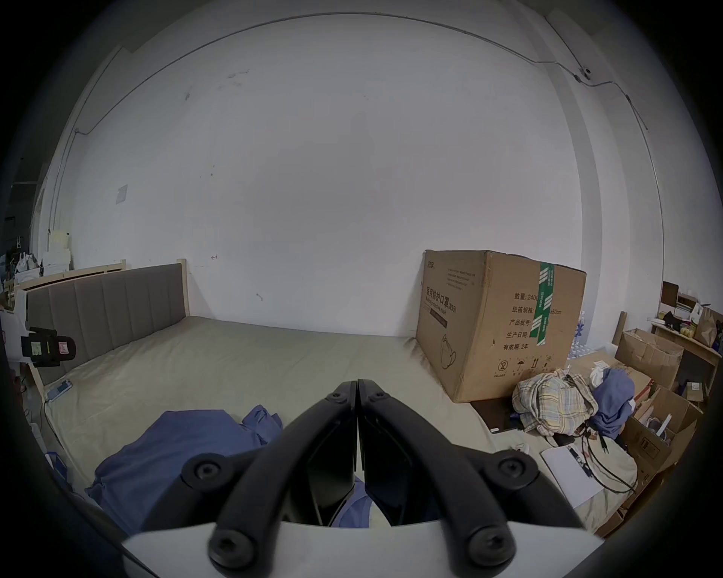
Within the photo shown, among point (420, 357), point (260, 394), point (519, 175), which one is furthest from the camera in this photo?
point (519, 175)

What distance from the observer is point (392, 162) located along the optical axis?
1.040m

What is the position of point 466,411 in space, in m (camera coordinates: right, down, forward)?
(0.331, 0.383, 0.552)

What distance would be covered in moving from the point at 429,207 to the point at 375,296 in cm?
57.7

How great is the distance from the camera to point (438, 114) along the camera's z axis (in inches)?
38.21

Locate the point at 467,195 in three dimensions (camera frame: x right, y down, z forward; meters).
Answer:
(0.609, -0.546, 1.065)

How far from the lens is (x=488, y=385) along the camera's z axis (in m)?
0.591

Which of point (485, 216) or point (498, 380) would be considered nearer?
point (498, 380)

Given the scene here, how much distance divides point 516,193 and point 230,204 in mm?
1788

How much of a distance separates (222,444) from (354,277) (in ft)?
3.146

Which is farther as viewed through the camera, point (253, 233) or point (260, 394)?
point (253, 233)

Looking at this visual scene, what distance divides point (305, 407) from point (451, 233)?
1.092 m

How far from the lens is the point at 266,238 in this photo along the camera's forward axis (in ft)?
3.652

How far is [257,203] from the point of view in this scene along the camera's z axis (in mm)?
1078

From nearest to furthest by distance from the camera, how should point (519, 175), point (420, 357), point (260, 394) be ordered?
1. point (260, 394)
2. point (420, 357)
3. point (519, 175)

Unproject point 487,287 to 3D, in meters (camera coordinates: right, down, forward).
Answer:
(0.355, -0.006, 0.537)

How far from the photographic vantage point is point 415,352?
38.89 inches

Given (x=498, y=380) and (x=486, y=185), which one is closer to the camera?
(x=498, y=380)

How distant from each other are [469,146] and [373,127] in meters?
0.591

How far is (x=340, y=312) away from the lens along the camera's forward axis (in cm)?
118.5

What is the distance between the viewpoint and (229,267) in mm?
1139

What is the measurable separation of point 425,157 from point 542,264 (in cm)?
86.6

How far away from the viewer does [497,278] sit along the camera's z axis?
1.743 feet
